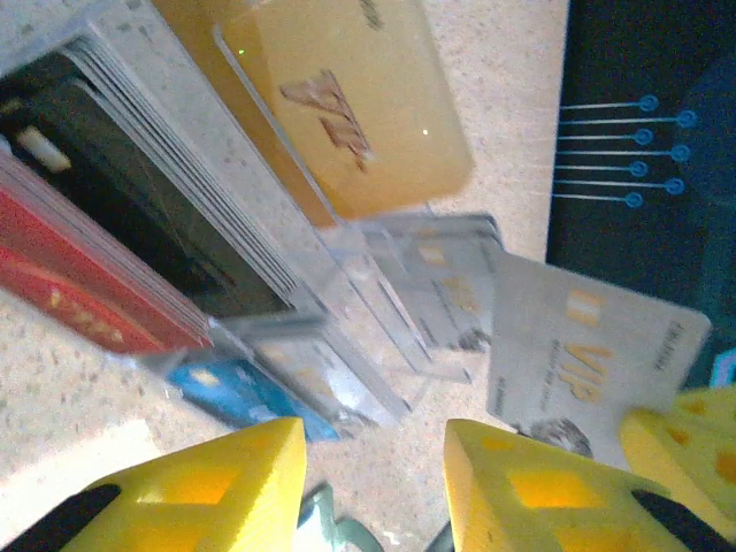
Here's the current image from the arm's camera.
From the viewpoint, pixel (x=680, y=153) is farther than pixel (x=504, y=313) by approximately 36.3 centimetres.
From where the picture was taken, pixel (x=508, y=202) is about 46.8 centimetres away.
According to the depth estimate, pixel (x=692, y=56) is 48.3 centimetres from the camera.
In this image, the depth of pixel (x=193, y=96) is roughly 18.7 centimetres.
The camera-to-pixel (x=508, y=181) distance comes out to 45.9 centimetres.
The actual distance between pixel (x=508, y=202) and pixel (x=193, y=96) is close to 35.8 centimetres.
